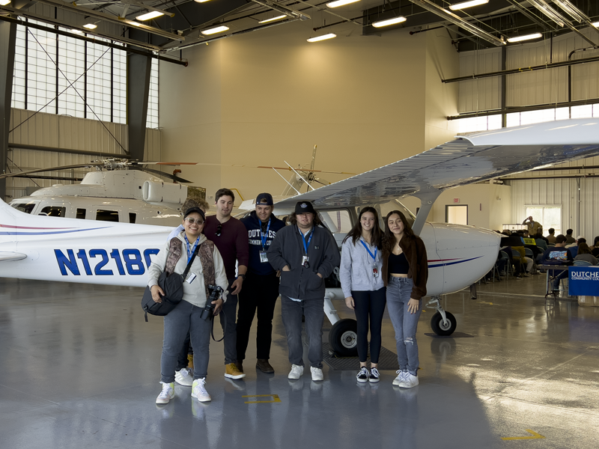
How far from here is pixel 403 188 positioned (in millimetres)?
5426

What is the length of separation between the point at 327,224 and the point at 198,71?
1637 cm

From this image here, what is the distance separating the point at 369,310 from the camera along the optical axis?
453cm

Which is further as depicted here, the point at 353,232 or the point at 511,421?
the point at 353,232

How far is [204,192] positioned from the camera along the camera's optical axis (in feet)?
46.5

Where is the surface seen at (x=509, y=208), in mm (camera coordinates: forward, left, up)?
(23973, -9121, 699)

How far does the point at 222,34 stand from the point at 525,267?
1126 cm

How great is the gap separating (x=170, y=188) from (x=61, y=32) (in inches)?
377

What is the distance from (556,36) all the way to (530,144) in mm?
21254

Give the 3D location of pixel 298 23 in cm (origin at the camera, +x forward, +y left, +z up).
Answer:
(2066, 4, 746)

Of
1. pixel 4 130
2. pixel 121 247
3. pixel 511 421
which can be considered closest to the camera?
pixel 511 421

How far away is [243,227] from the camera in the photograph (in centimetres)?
456

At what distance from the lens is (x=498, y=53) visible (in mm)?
23179

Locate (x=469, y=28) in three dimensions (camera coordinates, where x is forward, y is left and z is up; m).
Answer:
(17.06, -5.26, 6.04)

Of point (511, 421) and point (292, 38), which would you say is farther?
point (292, 38)

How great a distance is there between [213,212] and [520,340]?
7.98 metres

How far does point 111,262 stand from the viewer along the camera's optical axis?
5.83m

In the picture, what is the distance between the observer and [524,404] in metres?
4.02

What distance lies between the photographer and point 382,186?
5139 millimetres

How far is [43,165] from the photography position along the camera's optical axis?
18649mm

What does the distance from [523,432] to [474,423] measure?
31cm

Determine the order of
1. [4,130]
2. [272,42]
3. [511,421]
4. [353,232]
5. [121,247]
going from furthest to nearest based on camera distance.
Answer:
[272,42] > [4,130] > [121,247] > [353,232] > [511,421]
